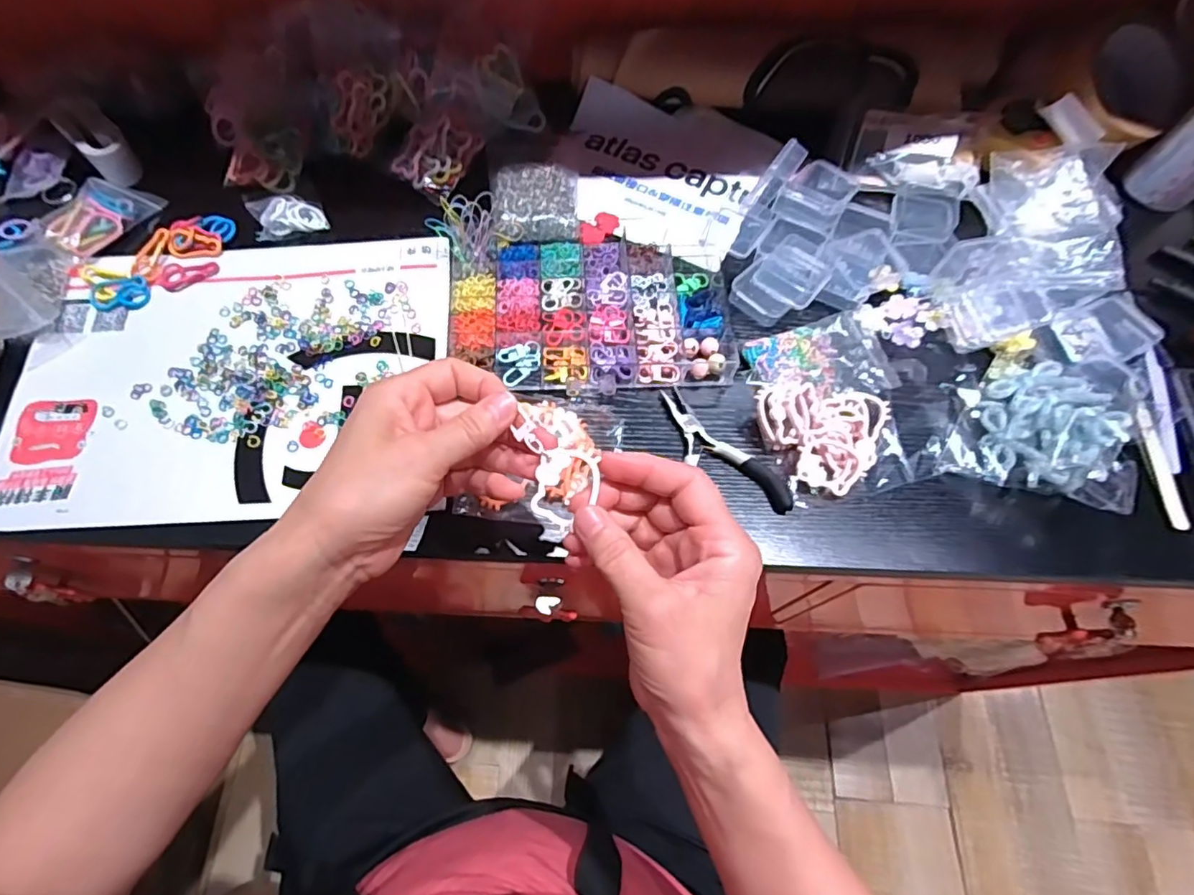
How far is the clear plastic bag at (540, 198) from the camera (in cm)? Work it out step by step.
Edges: (491, 200), (577, 200)
Real size ≈ 7.3 cm
Size in the image = 577 - 491 = 86 px
Focal length ≈ 560 px
Depth = focal length × real size / size in the image = 560 × 7.3 / 86 = 47.5 cm
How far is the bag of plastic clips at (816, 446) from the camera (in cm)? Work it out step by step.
Edges: (755, 416), (889, 416)
Real size ≈ 9.1 cm
Size in the image = 889 - 755 = 134 px
Depth = focal length × real size / size in the image = 560 × 9.1 / 134 = 38.0 cm
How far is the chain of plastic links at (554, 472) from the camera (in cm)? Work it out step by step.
Edges: (523, 401), (557, 542)
Real size ≈ 7.5 cm
Size in the image = √((557 - 523)² + (542 - 401)²) = 145 px
Depth = focal length × real size / size in the image = 560 × 7.5 / 145 = 29.0 cm
